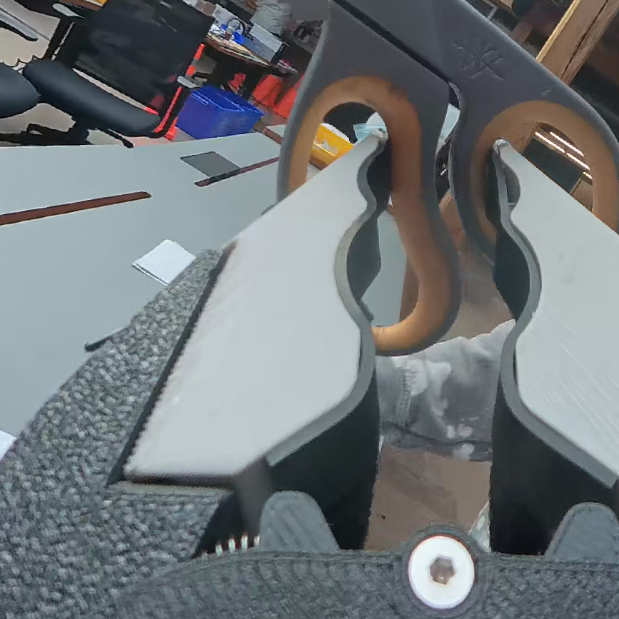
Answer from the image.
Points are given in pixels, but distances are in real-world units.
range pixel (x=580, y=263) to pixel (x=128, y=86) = 314.0 centimetres.
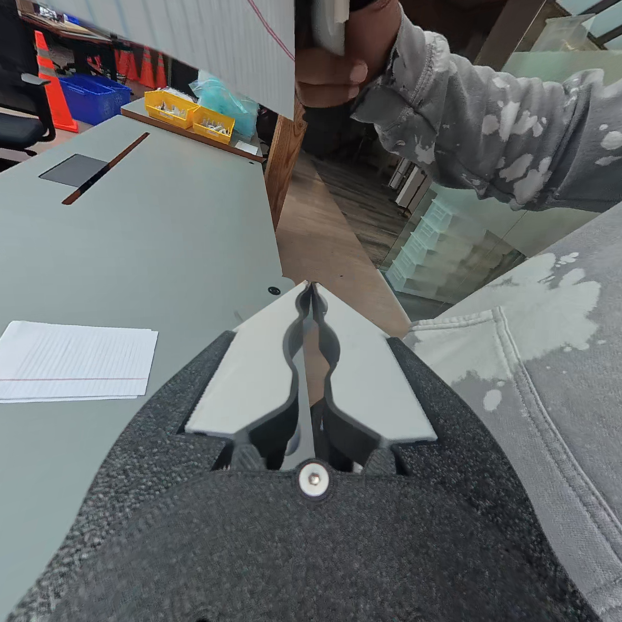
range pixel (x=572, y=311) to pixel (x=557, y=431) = 9.5 centimetres.
